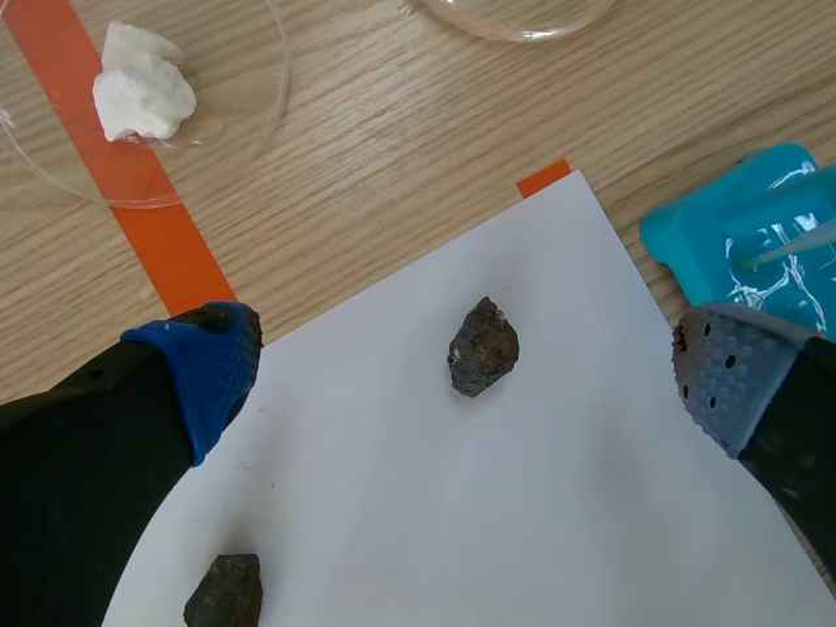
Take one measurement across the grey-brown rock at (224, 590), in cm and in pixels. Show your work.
True span ≈ 1.9 cm
Opposite edges: (195, 590), (261, 590)
Span in the image = 261 - 195 = 66 px
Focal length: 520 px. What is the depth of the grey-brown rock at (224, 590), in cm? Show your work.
Distance from the camera = focal length * true span / span in the image = 520 * 1.9 / 66 = 15.0 cm
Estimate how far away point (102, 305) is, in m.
0.155
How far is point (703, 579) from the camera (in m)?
0.165
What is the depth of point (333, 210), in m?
0.164
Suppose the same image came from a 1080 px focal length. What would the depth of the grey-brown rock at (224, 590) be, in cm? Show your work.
Distance from the camera = focal length * true span / span in the image = 1080 * 1.9 / 66 = 31.1 cm
